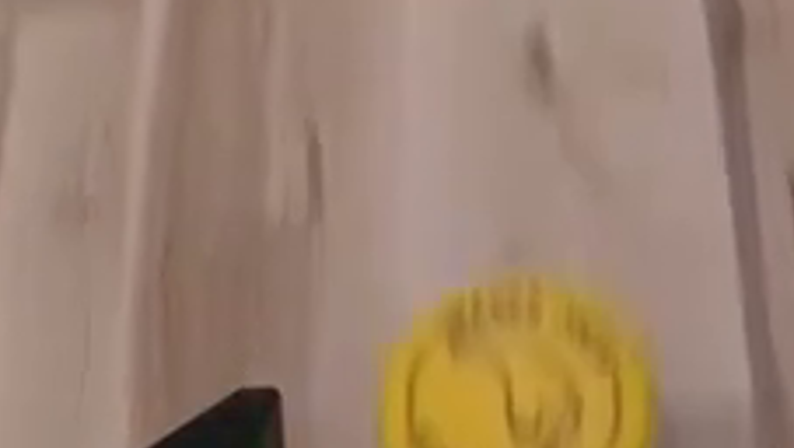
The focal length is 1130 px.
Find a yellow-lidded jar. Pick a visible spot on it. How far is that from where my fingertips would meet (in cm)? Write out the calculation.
Where the fingertips would meet: pixel (555, 447), depth ≈ 10.9 cm
Yellow-lidded jar: pixel (515, 404), depth ≈ 19.1 cm
Ahead = object depth - fingertip depth = 19.1 - 10.9 = 8.2 cm
Right of the fingertips ≈ 0.1 cm
Down from the fingertips ≈ 0.7 cm
Straight-line distance = sqrt(ahead^2 + right^2 + down^2) = sqrt(8.2^2 + 0.1^2 + 0.7^2) = 8.2 cm
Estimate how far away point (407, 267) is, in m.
0.324
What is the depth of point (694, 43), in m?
0.335
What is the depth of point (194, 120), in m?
0.353
